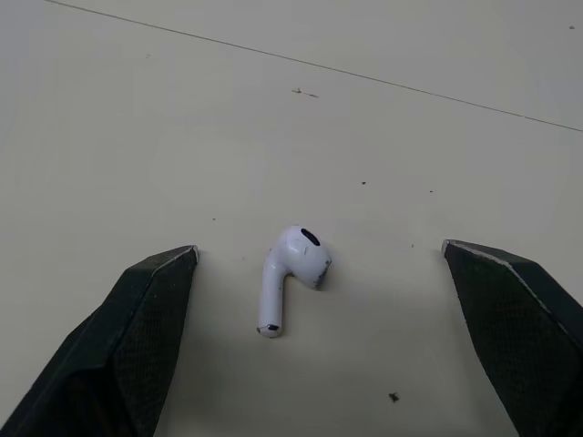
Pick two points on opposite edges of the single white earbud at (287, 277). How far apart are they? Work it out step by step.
True span ~ 2.9 cm
Edge pixels: (258, 316), (317, 238)
Span in the image = sqrt((317 - 258)**2 + (316 - 238)**2) = 98 px
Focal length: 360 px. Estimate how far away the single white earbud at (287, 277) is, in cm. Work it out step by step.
Distance from the camera = focal length * true span / span in the image = 360 * 2.9 / 98 = 10.7 cm
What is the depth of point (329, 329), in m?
0.101
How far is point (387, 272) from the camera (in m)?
0.110
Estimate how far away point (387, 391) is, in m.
0.094
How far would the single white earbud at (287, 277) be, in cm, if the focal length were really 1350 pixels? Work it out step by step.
Distance from the camera = focal length * true span / span in the image = 1350 * 2.9 / 98 = 39.9 cm
